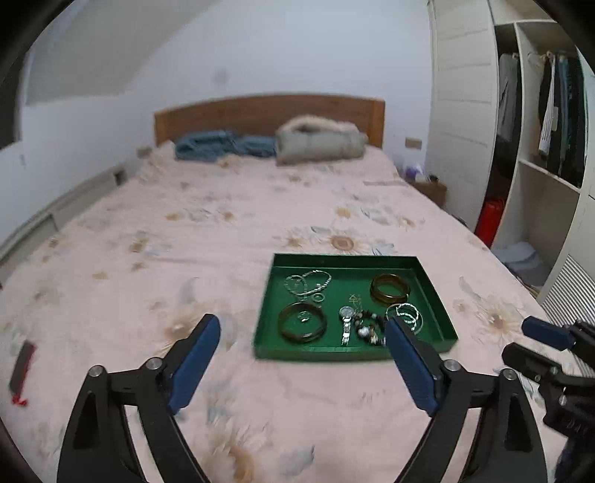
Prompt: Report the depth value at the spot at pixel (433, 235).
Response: around 59.8 cm

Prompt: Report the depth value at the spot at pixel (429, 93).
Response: around 138.5 cm

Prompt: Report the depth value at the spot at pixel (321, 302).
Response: around 38.7 cm

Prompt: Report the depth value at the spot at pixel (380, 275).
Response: around 42.5 cm

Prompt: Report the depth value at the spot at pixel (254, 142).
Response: around 131.8 cm

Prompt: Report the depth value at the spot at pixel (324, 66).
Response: around 129.4 cm

